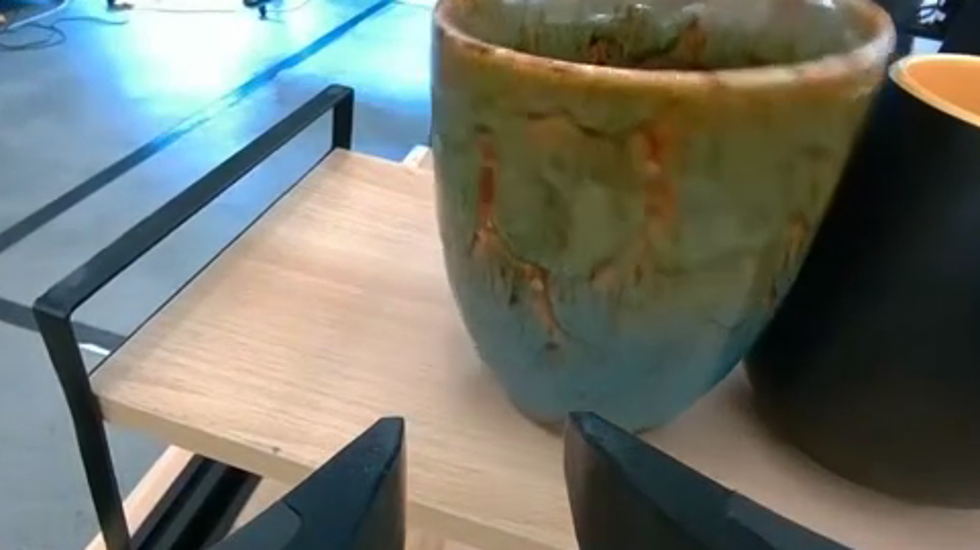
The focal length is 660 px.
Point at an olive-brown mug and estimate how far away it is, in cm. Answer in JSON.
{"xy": [661, 182], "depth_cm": 12.2}
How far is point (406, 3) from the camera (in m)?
4.05
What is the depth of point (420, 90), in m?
3.01
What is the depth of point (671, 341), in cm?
15.2
